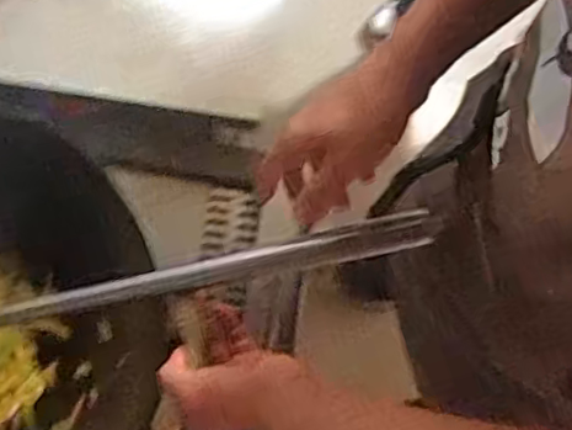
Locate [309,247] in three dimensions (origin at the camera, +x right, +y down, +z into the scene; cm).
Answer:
(1.7, 2.5, 59.4)

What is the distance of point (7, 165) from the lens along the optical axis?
28.97 inches

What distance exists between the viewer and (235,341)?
2.105ft

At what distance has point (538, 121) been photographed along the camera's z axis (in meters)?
0.405

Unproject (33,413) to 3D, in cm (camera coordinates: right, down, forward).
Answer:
(-25.5, 19.9, 73.2)

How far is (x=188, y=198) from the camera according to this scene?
85.6 centimetres

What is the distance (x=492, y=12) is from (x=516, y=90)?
0.304ft

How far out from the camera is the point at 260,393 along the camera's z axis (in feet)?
1.828

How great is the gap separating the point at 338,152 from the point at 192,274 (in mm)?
184

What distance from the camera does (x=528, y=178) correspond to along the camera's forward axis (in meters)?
0.405

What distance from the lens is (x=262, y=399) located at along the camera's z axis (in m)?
0.555

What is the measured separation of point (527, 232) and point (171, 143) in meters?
0.473

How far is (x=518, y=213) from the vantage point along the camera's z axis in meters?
0.409

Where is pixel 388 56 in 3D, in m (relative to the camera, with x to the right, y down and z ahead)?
(0.067, -0.107, 0.507)

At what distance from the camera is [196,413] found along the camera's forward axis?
0.554 metres
